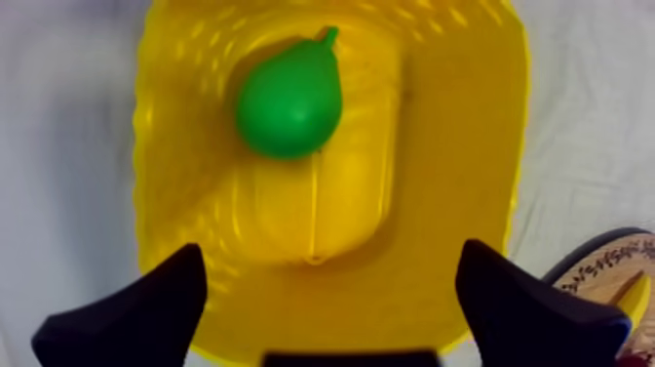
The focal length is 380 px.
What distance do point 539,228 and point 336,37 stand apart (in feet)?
0.810

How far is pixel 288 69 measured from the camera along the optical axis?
212 millimetres

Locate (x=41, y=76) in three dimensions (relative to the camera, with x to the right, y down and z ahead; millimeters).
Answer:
(-253, -97, 252)

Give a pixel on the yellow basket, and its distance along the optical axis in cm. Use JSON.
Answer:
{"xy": [459, 176], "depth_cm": 22.6}

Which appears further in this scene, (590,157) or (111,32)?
(590,157)

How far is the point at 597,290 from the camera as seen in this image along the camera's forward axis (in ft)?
1.058

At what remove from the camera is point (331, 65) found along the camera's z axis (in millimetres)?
234

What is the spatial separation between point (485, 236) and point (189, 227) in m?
0.173

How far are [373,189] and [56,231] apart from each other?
28.8 centimetres

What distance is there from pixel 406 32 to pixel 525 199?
183 mm

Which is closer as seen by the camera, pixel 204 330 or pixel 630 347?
pixel 204 330

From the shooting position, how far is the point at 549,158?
0.983 feet

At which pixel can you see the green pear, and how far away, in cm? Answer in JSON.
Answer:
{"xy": [290, 99], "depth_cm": 20.6}

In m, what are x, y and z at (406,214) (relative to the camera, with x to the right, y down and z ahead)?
(0.061, 0.021, 0.281)

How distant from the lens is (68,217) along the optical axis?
0.277 meters

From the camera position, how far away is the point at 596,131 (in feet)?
0.975

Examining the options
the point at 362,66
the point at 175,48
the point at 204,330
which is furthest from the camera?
the point at 362,66

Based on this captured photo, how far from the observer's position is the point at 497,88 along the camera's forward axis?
187 millimetres

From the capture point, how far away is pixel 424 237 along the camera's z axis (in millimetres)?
259
